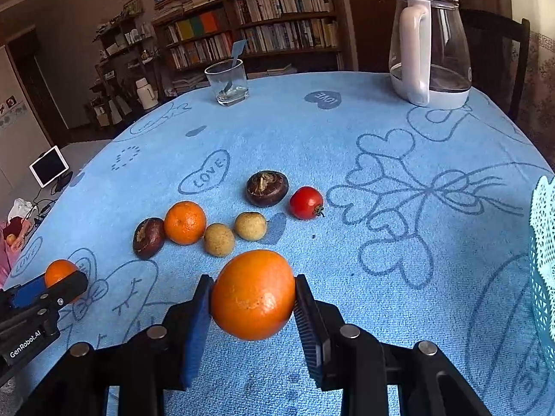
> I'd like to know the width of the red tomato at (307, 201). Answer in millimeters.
Approx. 29 mm
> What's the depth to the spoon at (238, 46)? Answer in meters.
Approx. 0.369 m
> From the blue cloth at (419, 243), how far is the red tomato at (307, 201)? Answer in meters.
Approx. 0.101 m
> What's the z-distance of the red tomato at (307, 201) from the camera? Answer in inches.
Approx. 8.6 in
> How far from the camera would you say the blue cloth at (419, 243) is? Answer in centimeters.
Approx. 17.9 cm
